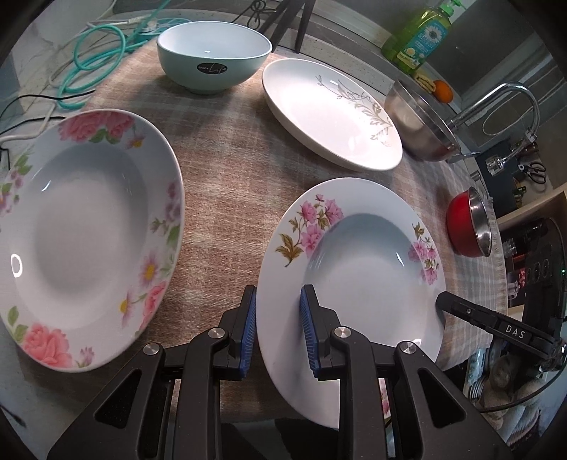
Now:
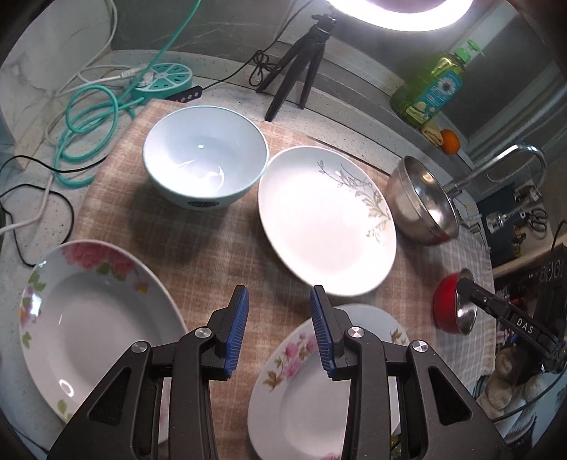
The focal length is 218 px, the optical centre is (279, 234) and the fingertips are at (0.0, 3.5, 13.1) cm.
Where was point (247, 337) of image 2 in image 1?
[252, 210]
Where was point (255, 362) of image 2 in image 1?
[263, 242]
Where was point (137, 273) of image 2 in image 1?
[134, 129]
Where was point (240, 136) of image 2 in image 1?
[244, 42]
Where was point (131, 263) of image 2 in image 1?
[130, 120]
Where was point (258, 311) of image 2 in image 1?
[264, 183]
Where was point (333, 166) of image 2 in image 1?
[331, 81]
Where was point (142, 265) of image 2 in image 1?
[142, 119]
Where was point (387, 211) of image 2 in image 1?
[388, 120]
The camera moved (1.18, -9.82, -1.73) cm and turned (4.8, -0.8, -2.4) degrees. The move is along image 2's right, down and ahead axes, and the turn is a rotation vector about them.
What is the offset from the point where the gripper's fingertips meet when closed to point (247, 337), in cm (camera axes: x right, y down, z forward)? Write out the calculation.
In image 1: (252, 210)
Lens distortion: too large to triangulate
Estimated depth ~ 17.9 cm
Right of the camera ~ -2.9 cm
Down from the camera ~ 9.2 cm
Offset = (right, down, depth) - fingertips = (-2.9, 9.2, 17.9) - (0.0, 3.5, 13.1) = (-2.9, 5.7, 4.8) cm
If I closed now, would that point be between the fingertips? no
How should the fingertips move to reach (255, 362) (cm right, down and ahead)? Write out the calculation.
In image 1: (263, 242)
Lens distortion: too large to triangulate
Estimated depth ~ 17.1 cm
Right of the camera ~ -2.2 cm
Down from the camera ~ 11.6 cm
Offset = (right, down, depth) - fingertips = (-2.2, 11.6, 17.1) - (0.0, 3.5, 13.1) = (-2.2, 8.1, 4.0) cm
If I closed now, would that point be between the fingertips? no
